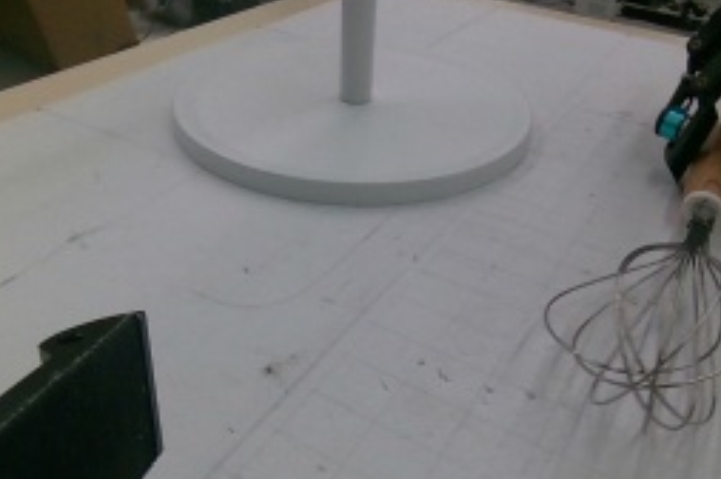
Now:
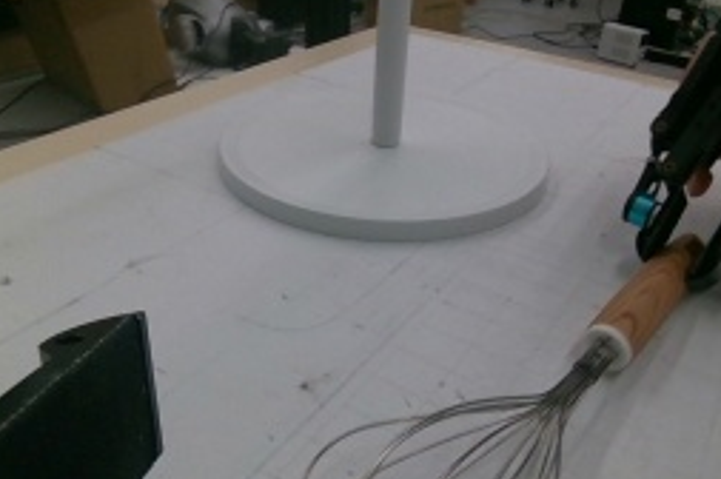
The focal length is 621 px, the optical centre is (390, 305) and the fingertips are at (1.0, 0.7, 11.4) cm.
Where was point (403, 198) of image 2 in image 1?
[375, 158]
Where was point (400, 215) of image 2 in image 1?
[372, 176]
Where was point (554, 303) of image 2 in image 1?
[542, 270]
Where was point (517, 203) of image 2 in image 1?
[499, 162]
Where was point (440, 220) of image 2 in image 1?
[416, 182]
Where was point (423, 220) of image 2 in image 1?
[397, 182]
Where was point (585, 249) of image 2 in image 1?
[573, 210]
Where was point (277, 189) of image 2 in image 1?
[238, 151]
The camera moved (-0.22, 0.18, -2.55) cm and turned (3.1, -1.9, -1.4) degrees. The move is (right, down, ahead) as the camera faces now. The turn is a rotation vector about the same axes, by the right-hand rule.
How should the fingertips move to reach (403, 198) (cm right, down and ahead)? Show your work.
Match in image 1: (375, 158)
Lens distortion: small
Without the rotation = (375, 158) rotated by (-3.1, 1.9, 1.4) degrees = (399, 193)
Disparity in y = 193 - 198 = -5 px, too small to triangulate
Estimated depth ~ 34.2 cm
Right of the camera = (x - centre x) * depth / focal length = (403 - 390) * 34.2 / 621 = 0.7 cm
Down from the camera = (y - centre y) * depth / focal length = (198 - 305) * 34.2 / 621 = -5.9 cm
From the fingertips = (right, down, depth) - fingertips = (0.7, -5.9, 34.2) - (1.0, 0.7, 11.4) = (-0.3, -6.6, 22.8) cm
Between the fingers? no
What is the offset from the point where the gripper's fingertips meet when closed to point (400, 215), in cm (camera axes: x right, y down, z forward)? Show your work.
Match in image 1: (372, 176)
Lens distortion: small
Without the rotation = (372, 176) rotated by (-3.1, 1.9, 1.4) degrees = (395, 211)
Disparity in x = 395 - 400 = -5 px, too small to triangulate
Estimated depth ~ 32.6 cm
Right of the camera = (x - centre x) * depth / focal length = (400 - 390) * 32.6 / 621 = 0.5 cm
Down from the camera = (y - centre y) * depth / focal length = (215 - 305) * 32.6 / 621 = -4.7 cm
From the fingertips = (right, down, depth) - fingertips = (0.5, -4.7, 32.6) - (1.0, 0.7, 11.4) = (-0.5, -5.4, 21.2) cm
Between the fingers? no
